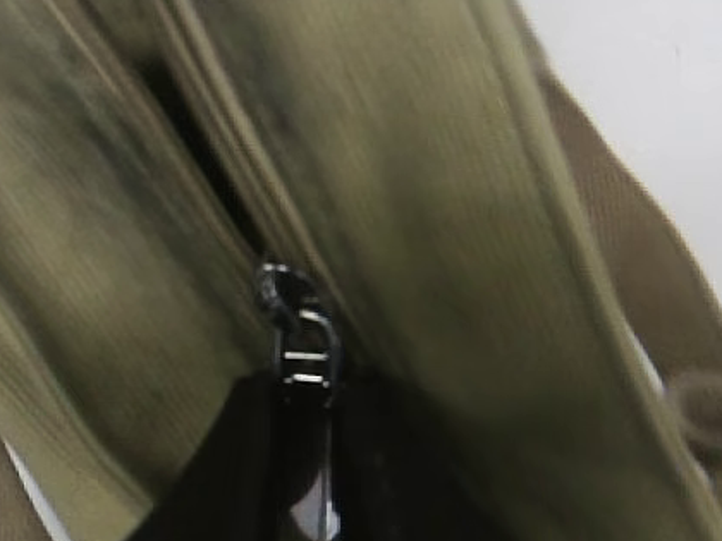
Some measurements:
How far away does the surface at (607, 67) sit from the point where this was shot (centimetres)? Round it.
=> 32 cm
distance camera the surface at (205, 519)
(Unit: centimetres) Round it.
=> 8 cm
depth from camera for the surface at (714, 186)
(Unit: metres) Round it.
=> 0.33 m
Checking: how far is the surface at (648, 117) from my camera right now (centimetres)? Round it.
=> 32 cm
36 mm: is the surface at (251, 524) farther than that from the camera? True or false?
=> true
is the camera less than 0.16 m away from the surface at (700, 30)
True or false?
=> false
